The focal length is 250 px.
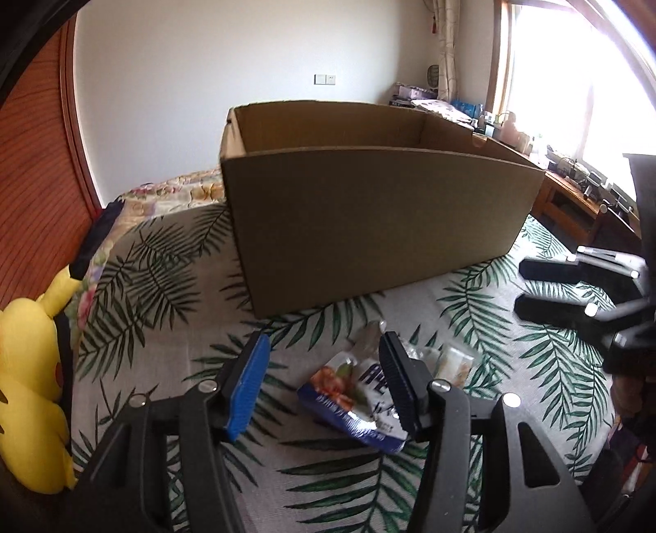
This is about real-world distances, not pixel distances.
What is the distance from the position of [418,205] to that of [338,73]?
2.02 metres

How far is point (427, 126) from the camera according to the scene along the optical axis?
1.101 feet

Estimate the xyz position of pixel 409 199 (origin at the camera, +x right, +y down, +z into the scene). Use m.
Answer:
(0.051, -0.045, 0.144)

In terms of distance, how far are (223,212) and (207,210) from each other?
2.5cm

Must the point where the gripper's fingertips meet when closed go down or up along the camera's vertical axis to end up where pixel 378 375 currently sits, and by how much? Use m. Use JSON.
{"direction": "down", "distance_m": 0.026}

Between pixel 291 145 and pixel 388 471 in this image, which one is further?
pixel 291 145

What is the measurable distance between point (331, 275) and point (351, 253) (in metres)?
0.02

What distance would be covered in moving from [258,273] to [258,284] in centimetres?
1.0

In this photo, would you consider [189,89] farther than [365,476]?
Yes

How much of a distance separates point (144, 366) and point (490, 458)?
0.685 ft

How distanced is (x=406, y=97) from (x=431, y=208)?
2.06 metres

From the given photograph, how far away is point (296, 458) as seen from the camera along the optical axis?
0.372 feet

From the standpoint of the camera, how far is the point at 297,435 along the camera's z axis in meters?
0.12

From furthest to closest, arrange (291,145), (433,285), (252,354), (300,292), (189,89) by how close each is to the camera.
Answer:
(189,89)
(291,145)
(433,285)
(300,292)
(252,354)

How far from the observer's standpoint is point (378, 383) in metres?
0.14

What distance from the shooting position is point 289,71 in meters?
1.39

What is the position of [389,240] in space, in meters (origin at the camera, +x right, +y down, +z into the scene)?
(0.043, -0.022, 0.166)

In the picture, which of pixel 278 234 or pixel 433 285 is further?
pixel 433 285

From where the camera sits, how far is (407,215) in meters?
0.15

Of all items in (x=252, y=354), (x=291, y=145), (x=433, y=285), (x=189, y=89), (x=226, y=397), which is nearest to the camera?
(x=226, y=397)

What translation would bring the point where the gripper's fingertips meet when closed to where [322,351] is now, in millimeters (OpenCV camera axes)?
(-2, 20, 37)

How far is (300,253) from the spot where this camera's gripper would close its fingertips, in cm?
5.2

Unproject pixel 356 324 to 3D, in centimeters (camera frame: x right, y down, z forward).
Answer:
(2.3, 3.9, 18.5)

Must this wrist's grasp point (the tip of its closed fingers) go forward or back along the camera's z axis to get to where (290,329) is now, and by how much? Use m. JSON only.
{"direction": "forward", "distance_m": 0.049}

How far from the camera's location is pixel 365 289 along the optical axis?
19.9 centimetres

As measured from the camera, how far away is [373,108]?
0.30 metres

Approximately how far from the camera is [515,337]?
0.17 metres
